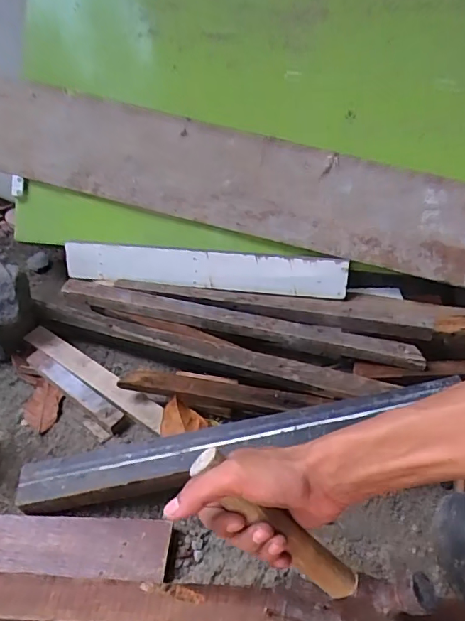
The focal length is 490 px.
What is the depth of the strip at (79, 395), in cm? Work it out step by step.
Opposite edges: (31, 353), (121, 427)
True size ≈ 17.5 cm
Size in pixels = √((121 - 31)² + (427 - 353)²) = 117 px
Depth = focal length × true size / size in pixels = 490 × 17.5 / 117 = 73.3 cm
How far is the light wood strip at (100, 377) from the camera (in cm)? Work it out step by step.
Opposite edges: (24, 339), (159, 432)
True size ≈ 25.1 cm
Size in pixels = √((159 - 24)² + (432 - 339)²) = 164 px
Depth = focal length × true size / size in pixels = 490 × 25.1 / 164 = 75.0 cm
